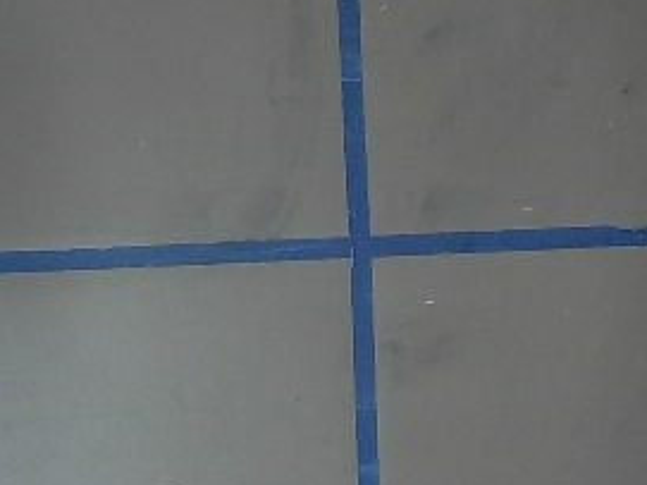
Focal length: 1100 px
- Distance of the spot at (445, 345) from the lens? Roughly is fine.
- 51 cm.
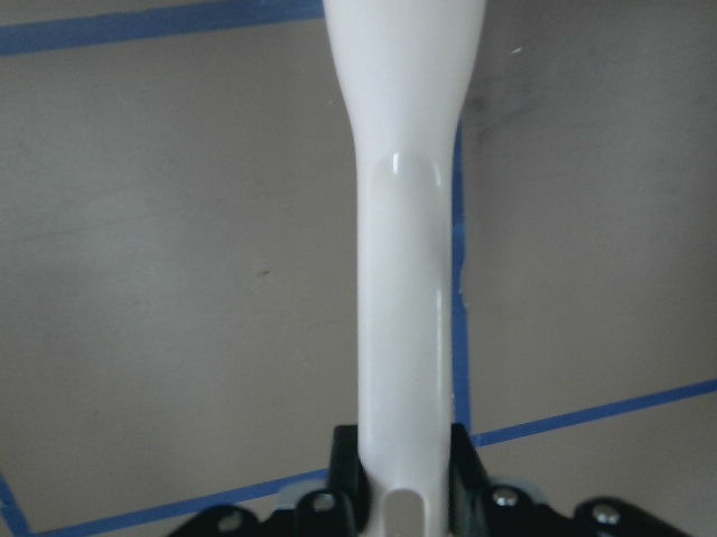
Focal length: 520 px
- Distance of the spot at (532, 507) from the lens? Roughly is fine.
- 11 cm.
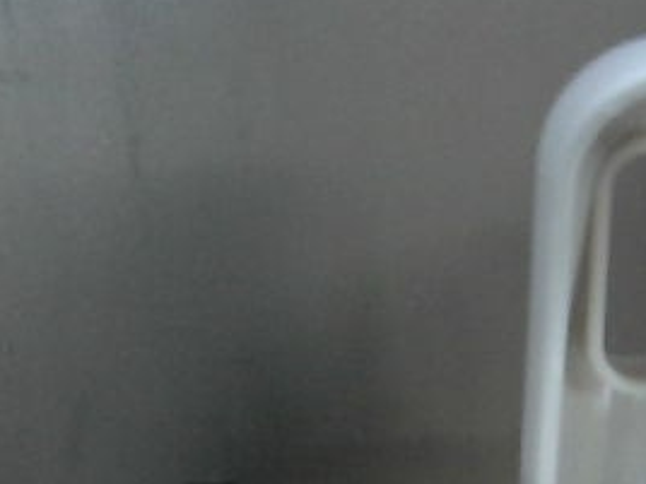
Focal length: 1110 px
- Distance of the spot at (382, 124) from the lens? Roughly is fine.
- 21 cm.
